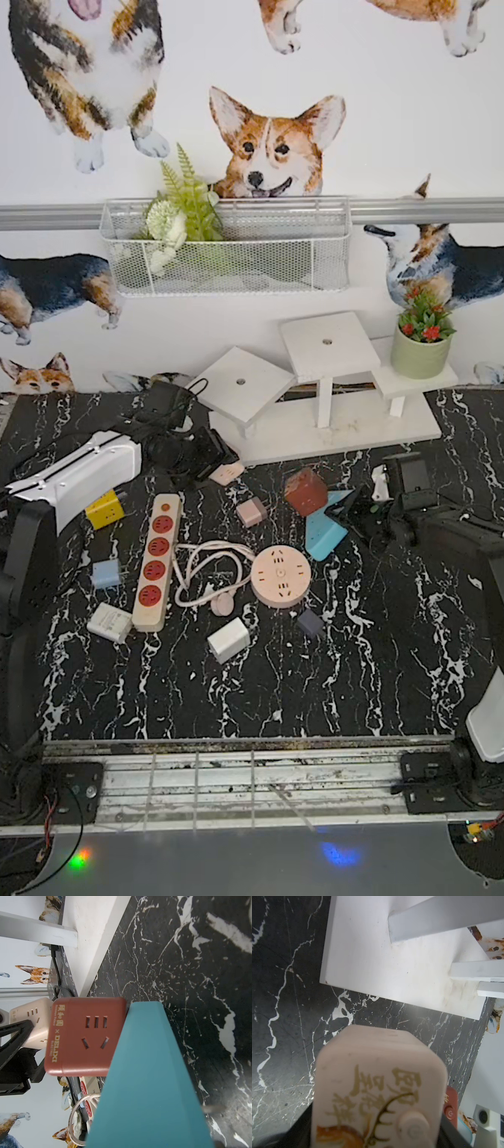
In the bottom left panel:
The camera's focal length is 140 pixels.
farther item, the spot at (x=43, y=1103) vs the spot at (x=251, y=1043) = The spot at (x=43, y=1103).
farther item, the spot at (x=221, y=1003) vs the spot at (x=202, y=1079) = The spot at (x=202, y=1079).
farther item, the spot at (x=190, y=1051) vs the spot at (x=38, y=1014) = The spot at (x=38, y=1014).
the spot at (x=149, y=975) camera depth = 0.157m.
